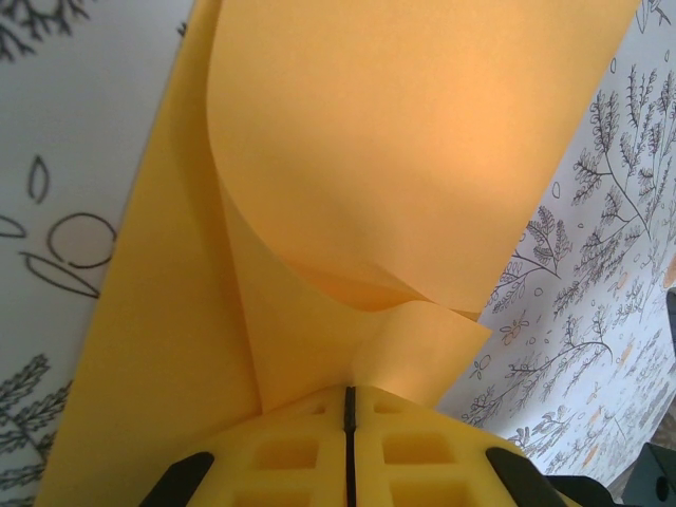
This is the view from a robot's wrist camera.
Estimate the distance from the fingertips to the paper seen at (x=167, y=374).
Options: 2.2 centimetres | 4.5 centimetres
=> 4.5 centimetres
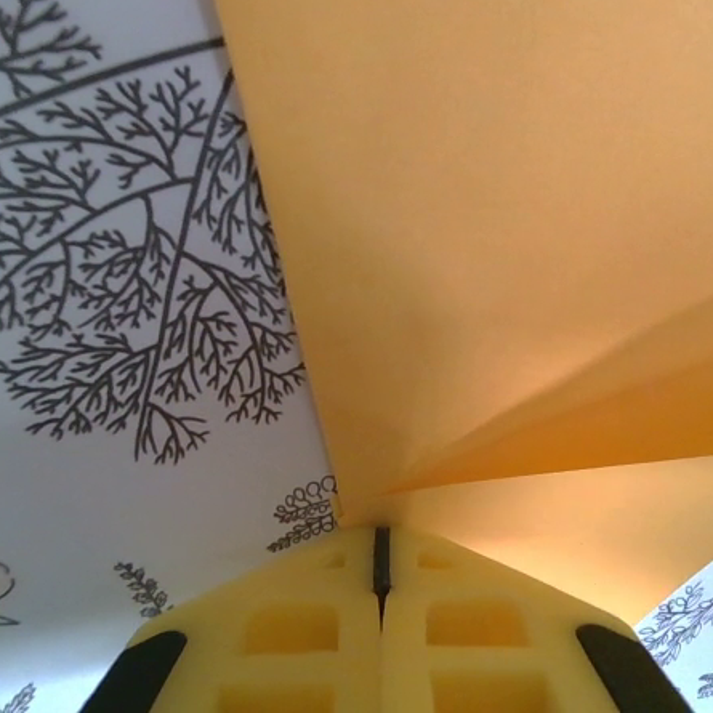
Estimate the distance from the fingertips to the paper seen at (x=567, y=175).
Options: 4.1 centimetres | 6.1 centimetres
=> 6.1 centimetres
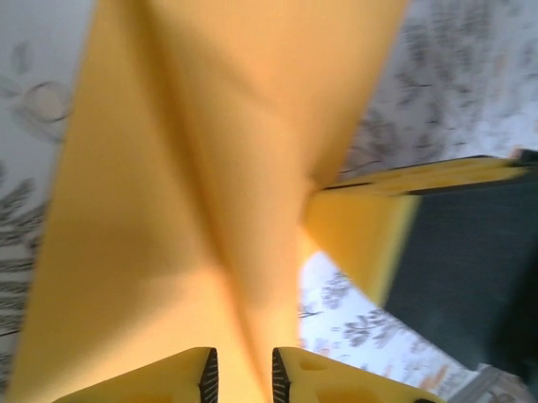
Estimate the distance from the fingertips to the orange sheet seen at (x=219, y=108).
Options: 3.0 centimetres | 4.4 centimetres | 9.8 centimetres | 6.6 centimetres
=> 6.6 centimetres
